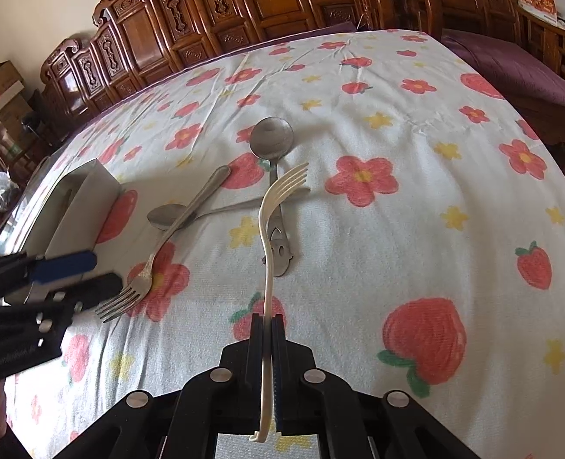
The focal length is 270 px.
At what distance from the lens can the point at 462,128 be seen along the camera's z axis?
0.666ft

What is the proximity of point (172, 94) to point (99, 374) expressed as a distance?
1.727 feet

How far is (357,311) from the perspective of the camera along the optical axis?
0.139 metres

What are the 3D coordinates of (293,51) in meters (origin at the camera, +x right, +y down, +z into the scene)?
(0.027, -0.346, 0.434)

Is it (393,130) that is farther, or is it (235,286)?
(393,130)

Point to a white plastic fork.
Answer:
(277, 199)

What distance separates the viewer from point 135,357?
6.18 inches

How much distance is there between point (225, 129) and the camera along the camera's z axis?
0.300m

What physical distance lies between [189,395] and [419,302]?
125 millimetres

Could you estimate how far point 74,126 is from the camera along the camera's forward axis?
4.515 ft

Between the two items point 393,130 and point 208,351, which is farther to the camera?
point 393,130

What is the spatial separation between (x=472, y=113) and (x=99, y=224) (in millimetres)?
436

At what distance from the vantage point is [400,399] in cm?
6.1

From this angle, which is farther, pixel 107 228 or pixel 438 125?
pixel 107 228

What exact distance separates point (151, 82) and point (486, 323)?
1.592 meters

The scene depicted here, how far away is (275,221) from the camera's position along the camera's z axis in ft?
0.630

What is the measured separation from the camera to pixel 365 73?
0.305 meters

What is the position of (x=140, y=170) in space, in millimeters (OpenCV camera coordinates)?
(-186, -83, 313)
